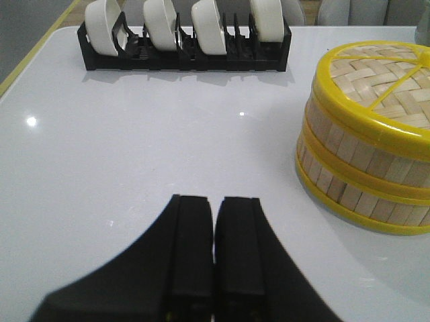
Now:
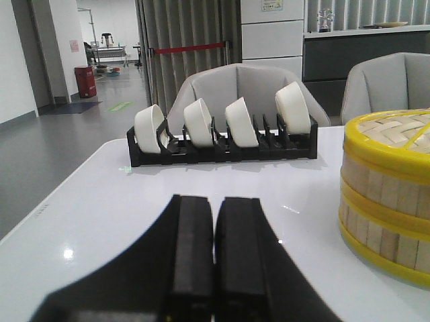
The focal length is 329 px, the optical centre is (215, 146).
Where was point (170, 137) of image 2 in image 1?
[129, 33]
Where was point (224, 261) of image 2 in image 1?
on the gripper
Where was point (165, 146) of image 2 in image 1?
[123, 47]
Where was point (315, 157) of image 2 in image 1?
[284, 70]
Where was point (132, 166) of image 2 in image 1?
[87, 69]
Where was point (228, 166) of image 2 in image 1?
[193, 75]
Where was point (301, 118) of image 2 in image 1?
[275, 26]
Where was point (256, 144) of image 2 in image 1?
[225, 52]
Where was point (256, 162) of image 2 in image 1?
[223, 71]
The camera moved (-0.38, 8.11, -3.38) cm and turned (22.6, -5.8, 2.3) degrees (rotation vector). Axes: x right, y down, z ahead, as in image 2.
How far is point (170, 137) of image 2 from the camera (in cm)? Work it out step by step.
Match in image 1: (129, 33)
Lens distortion: small
With the camera's turn undone = (129, 33) rotated by (-22.6, 5.8, -2.3) degrees = (166, 171)
Disparity in y = 171 - 137 = 34 px
Pixels from centre = 171 - 146 = 25 px
Depth = (focal length * move down - pixels from centre * move ahead) / disparity = (329 * 8.11 - 25 * (-3.38)) / 34 = (2668.19 - (-84.5)) / 34 = 2752.69 / 34 = 81.0 cm
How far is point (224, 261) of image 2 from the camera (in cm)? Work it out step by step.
Match in image 1: it moves with the camera, so can't triangulate
Estimated depth ≈ 8.4 cm
